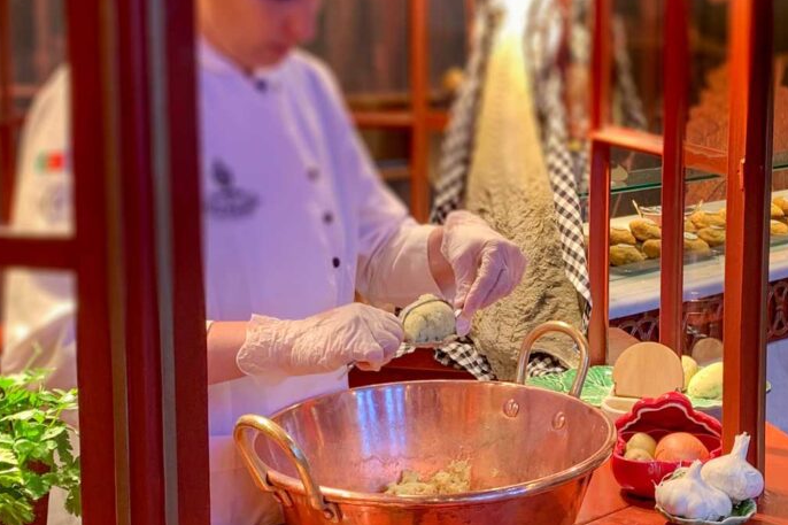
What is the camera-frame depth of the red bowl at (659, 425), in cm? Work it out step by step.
Opposite edges: (619, 487), (719, 420)
Physical size across the line of sight ≈ 17.1 cm
Apparent size = √((719 - 619)² + (487 - 420)²) = 120 px
Focal length ≈ 1310 px
Depth = focal length × physical size / apparent size = 1310 × 17.1 / 120 = 186.7 cm
